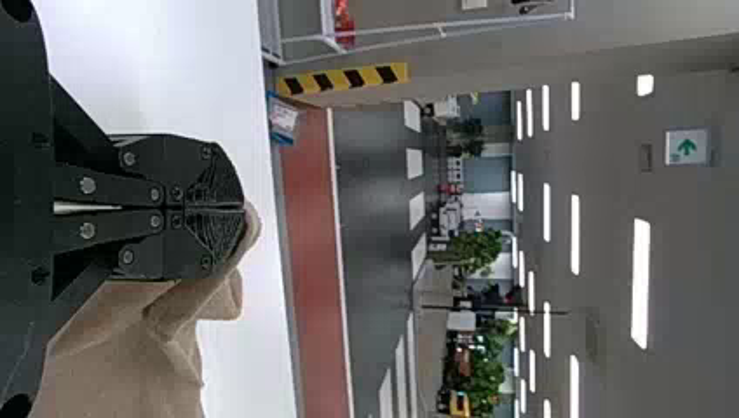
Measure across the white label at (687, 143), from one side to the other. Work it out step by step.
True size ≈ 22.0 cm
Edges: (687, 131), (687, 164)
Apparent size = 164 − 131 = 33 px
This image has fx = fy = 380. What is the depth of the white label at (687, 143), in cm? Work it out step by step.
Depth = focal length × true size / apparent size = 380 × 22.0 / 33 = 253.3 cm
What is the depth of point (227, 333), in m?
0.517
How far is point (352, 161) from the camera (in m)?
3.767
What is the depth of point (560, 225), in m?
6.974
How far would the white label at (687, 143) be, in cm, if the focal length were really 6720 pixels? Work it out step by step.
Depth = focal length × true size / apparent size = 6720 × 22.0 / 33 = 4480.0 cm
